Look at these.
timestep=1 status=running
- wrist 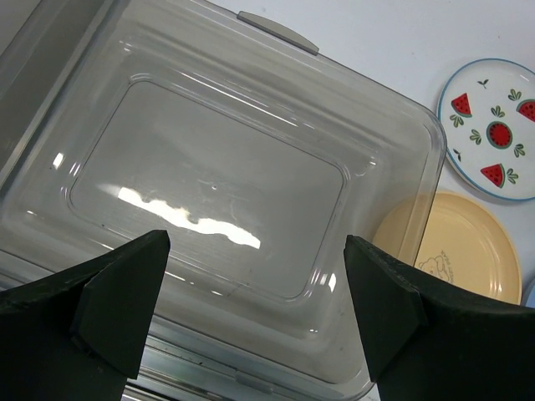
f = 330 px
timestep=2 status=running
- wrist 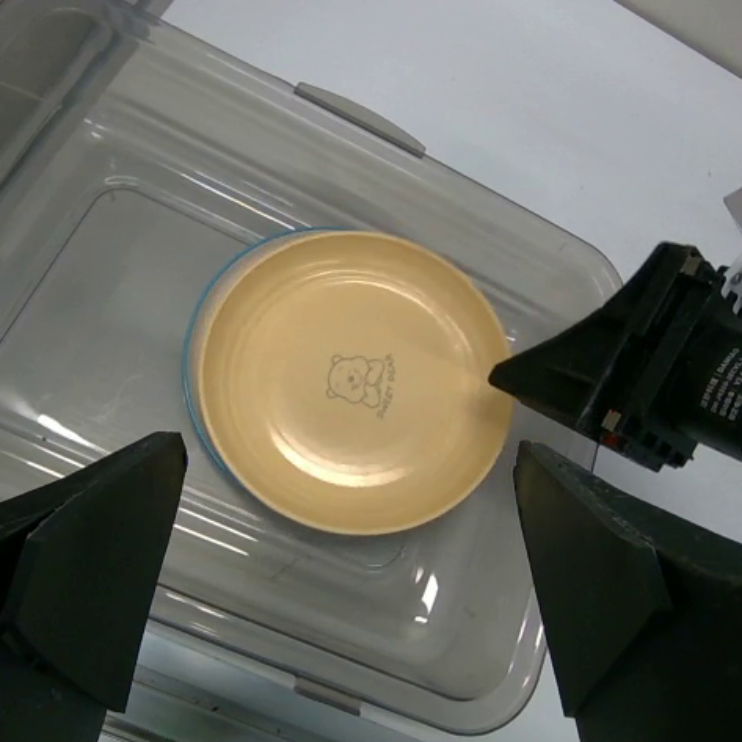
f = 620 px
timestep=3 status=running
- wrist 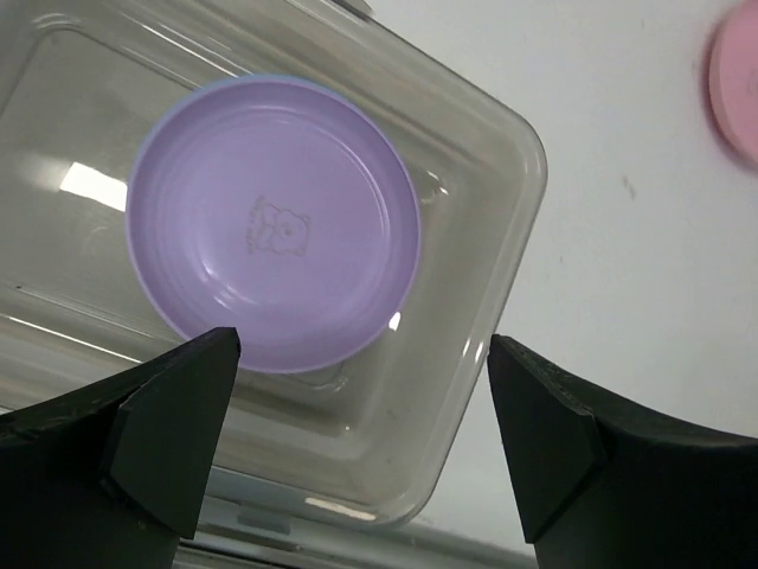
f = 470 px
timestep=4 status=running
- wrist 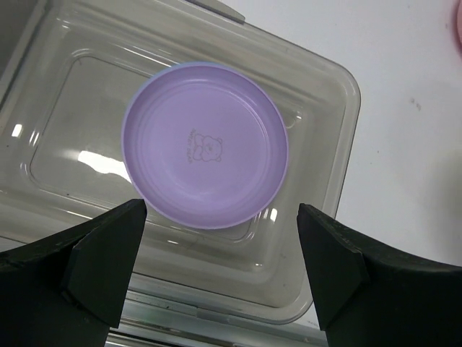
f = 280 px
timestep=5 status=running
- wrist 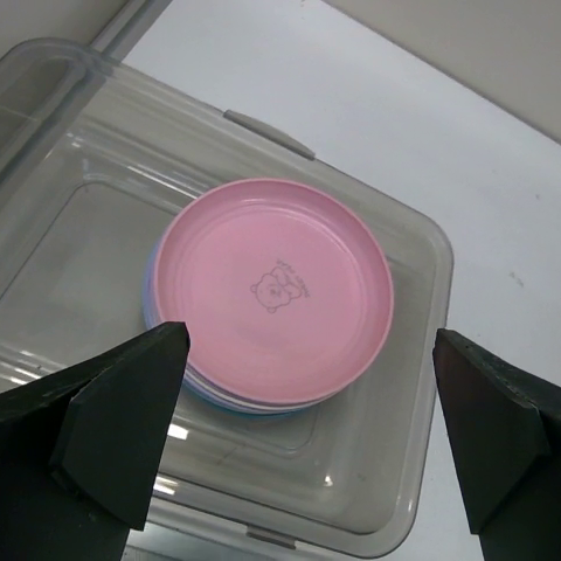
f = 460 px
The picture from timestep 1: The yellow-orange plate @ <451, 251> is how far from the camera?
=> 418 millimetres
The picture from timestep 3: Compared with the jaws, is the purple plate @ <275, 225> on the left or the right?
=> left
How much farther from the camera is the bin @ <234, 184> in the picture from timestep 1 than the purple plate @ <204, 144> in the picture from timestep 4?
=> 64 millimetres
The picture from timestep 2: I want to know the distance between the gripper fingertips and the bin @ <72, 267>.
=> 327 millimetres
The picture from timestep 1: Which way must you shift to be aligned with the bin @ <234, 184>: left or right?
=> left
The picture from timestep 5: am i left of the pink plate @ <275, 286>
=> no
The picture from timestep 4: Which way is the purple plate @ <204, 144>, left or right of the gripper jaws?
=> left
